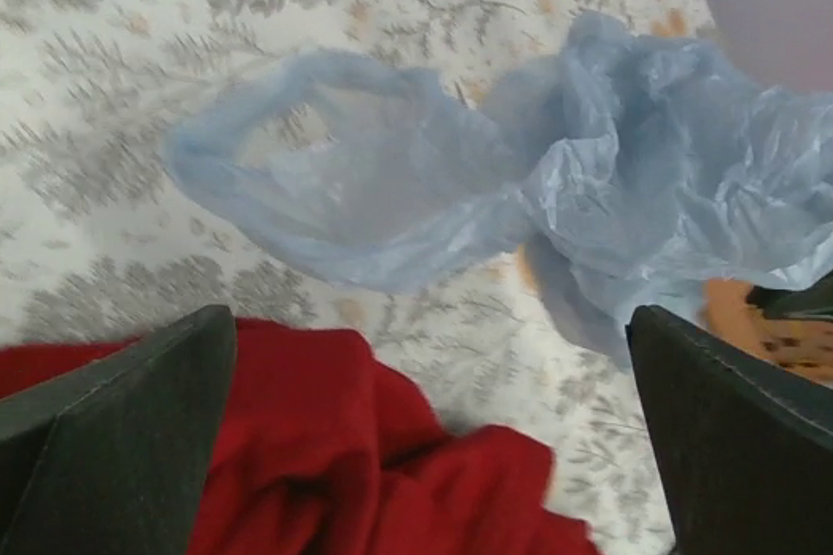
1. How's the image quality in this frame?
It's a bit soft and grainy, but the main items are still easy to make out.
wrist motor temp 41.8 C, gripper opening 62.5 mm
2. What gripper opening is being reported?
The gripper opening reads 62.5 mm.
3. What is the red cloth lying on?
A pale, plant-patterned fabric
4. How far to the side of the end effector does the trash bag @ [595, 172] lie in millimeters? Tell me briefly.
Something like 49 millimetres to the right.
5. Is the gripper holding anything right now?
Nothing between the jaws
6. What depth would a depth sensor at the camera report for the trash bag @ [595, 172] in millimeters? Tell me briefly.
216 millimetres.
